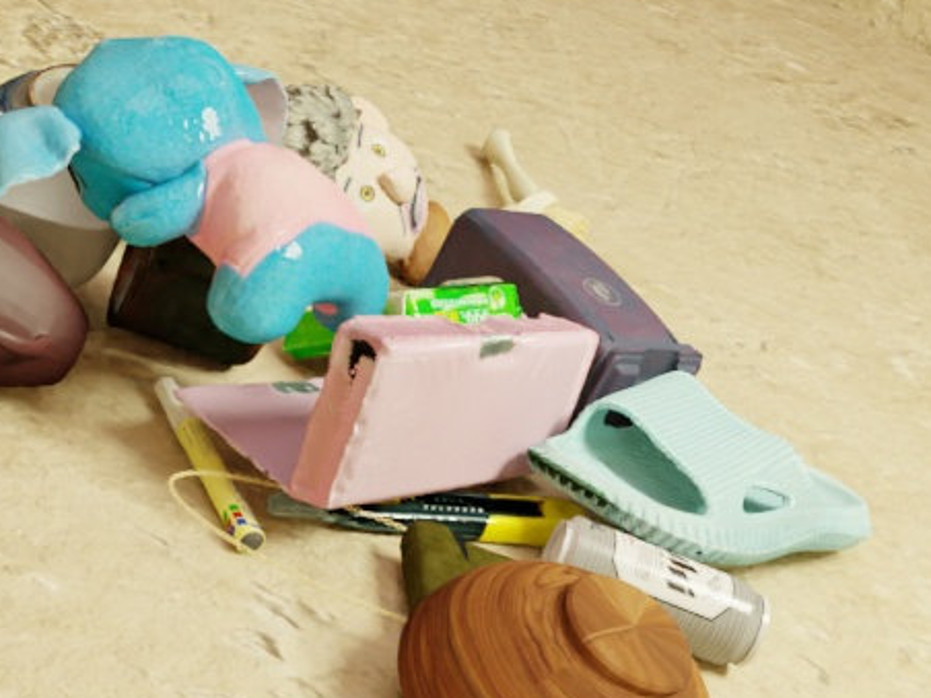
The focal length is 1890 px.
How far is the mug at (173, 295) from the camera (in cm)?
101.6
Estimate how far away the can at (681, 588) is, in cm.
93.4
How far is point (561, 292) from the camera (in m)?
1.08
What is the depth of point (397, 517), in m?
0.94
